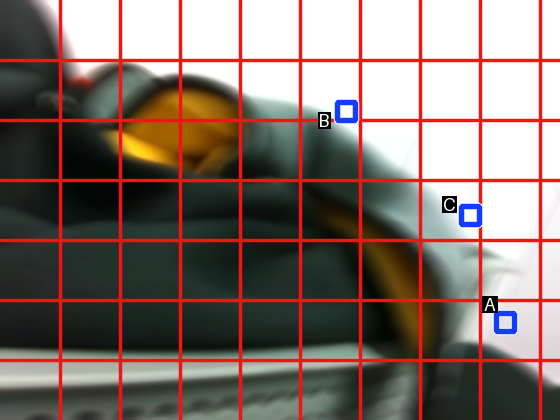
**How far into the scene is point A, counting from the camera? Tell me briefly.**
83.3cm from the camera.

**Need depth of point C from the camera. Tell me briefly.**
About 69.7cm.

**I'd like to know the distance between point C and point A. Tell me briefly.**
It's about 23.8cm.

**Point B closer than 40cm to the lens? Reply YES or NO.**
NO

